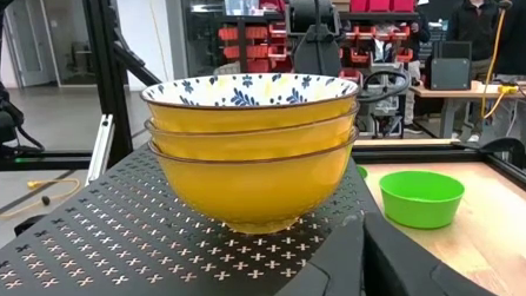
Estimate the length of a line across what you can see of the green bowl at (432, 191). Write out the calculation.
True size ≈ 10.6 cm
Edge pixels: (383, 199), (460, 199)
Size in the image = 460 - 383 = 77 px
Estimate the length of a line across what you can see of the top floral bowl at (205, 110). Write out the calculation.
True size ≈ 10.1 cm
Edge pixels: (149, 107), (355, 96)
Size in the image = sqrt((355 - 149)^2 + (107 - 96)^2) = 206 px
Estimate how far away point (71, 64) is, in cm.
443.8
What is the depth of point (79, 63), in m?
4.452
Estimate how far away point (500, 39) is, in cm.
284.0
